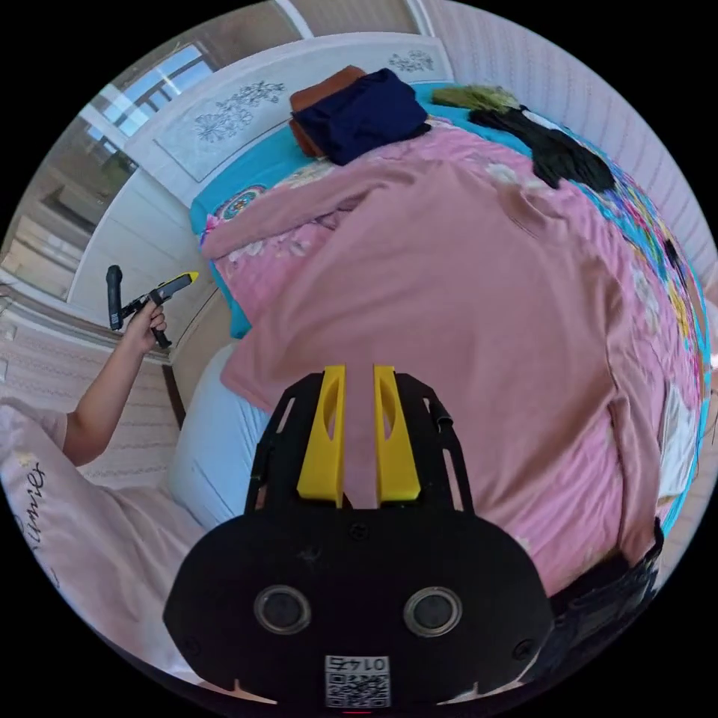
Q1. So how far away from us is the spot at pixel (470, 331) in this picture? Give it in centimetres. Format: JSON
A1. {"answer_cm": 22.6}

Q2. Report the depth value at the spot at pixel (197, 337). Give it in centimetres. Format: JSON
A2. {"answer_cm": 112.8}

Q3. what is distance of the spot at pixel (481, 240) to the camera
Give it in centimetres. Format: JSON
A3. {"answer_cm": 25.5}

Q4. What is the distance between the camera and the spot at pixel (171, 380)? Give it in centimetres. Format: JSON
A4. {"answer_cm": 110.7}

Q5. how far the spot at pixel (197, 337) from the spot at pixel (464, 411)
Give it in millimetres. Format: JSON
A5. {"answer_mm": 1518}

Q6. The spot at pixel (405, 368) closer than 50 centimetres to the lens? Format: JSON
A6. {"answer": true}

